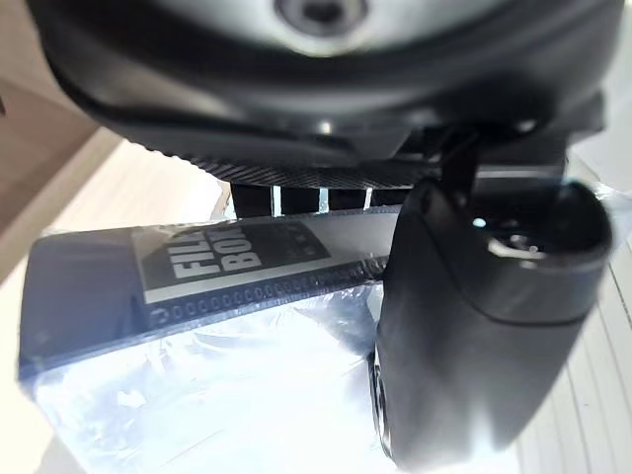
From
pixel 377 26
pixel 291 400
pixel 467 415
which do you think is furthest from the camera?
pixel 291 400

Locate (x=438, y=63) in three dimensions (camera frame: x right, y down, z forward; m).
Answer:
(0.016, -0.027, 0.042)

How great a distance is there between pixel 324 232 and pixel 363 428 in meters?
0.07

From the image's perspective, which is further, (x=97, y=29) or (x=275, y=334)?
(x=275, y=334)

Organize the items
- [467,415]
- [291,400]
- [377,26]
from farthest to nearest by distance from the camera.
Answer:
[291,400] > [467,415] > [377,26]

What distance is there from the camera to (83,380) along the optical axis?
54 mm

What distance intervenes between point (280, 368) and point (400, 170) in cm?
5.7

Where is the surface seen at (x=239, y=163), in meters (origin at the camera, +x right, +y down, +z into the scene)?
(-0.020, -0.020, 0.064)

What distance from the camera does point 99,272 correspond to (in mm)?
67

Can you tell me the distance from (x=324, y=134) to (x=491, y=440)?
72 millimetres

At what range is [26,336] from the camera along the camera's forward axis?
0.05 m

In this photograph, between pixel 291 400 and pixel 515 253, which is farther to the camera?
pixel 291 400

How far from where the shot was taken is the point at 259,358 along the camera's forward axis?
7.1 centimetres

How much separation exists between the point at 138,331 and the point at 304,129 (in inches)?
1.96

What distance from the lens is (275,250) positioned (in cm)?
7.9

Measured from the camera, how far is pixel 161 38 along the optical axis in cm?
4.1

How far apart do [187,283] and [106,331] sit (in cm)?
1.7

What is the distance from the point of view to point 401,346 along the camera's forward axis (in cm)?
6.5

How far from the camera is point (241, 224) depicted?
0.278 feet

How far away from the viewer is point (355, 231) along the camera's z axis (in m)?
0.09

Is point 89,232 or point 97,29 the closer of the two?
point 97,29

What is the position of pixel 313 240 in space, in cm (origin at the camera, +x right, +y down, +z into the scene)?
(-0.4, -0.4, 8.4)
